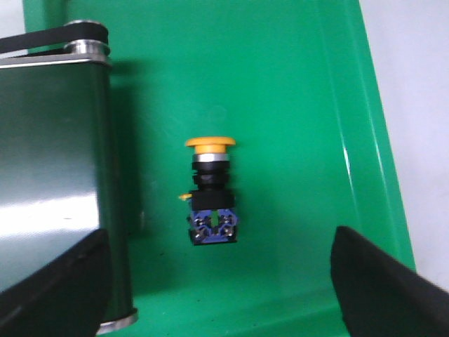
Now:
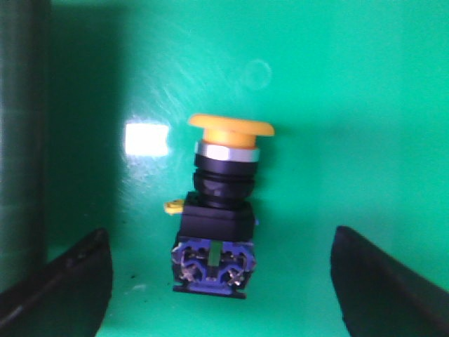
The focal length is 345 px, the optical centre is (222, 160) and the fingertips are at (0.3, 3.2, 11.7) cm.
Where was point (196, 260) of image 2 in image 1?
[204, 224]
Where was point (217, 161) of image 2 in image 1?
[206, 163]
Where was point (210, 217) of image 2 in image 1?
[208, 196]
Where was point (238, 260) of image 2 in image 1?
[228, 220]
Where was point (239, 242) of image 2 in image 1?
[227, 208]
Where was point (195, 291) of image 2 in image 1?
[207, 243]
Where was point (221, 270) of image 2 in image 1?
[220, 227]
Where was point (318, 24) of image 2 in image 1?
[248, 80]
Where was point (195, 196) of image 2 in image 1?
[195, 189]
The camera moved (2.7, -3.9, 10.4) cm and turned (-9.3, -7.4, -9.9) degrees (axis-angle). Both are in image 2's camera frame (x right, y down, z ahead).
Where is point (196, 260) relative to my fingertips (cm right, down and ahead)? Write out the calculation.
Match in image 1: (204, 224)
Lens distortion: small
Corrected for the turn = (204, 224) rotated by (9.3, 7.4, 9.9) degrees = (243, 167)
Shift in y = 167 - 260 = -93 px
Pixels from centre = 167 - 160 = 7 px
Depth = (focal length * move down - pixels from centre * move ahead) / shift = (345 * (-3.9) - 7 * 10.4) / (-93) = (-1345.5 - 72.8) / (-93) = -1418.3 / (-93) = 15.3 cm
Right of the camera = (x - centre x) * depth / focal length = (196 - 222) * 15.3 / 345 = -1.2 cm
Down from the camera = (y - centre y) * depth / focal length = (260 - 160) * 15.3 / 345 = 4.4 cm
From the fingertips = (right, down, depth) - fingertips = (-1.2, 4.4, 15.3) - (0.3, 3.2, 11.7) = (-1.5, 1.2, 3.6) cm
Between the fingers? no
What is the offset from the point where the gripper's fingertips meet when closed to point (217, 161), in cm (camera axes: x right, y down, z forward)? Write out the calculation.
Match in image 1: (206, 163)
Lens distortion: small
Corrected for the turn = (206, 163) rotated by (9.3, 7.4, 9.9) degrees = (255, 108)
Shift in y = 108 - 161 = -53 px
Pixels from centre = 108 - 160 = -52 px
Depth = (focal length * move down - pixels from centre * move ahead) / shift = (345 * (-3.9) - (-52) * 10.4) / (-53) = (-1345.5 - (-540.8)) / (-53) = -804.7 / (-53) = 15.2 cm
Right of the camera = (x - centre x) * depth / focal length = (217 - 222) * 15.2 / 345 = -0.2 cm
Down from the camera = (y - centre y) * depth / focal length = (161 - 160) * 15.2 / 345 = 0.0 cm
From the fingertips = (right, down, depth) - fingertips = (-0.2, 0.0, 15.2) - (0.3, 3.2, 11.7) = (-0.5, -3.2, 3.5) cm
Between the fingers? no
